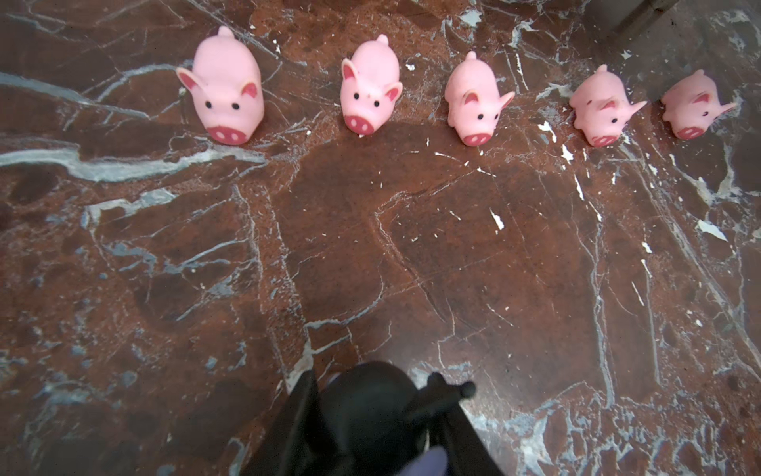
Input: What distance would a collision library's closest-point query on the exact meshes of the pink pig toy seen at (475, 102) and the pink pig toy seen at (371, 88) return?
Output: 36 millimetres
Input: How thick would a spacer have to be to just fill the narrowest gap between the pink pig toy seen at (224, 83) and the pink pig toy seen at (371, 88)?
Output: 40 millimetres
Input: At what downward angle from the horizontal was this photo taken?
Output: 70°
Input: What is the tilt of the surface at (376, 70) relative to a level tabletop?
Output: 7°
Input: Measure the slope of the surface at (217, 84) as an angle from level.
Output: 2°
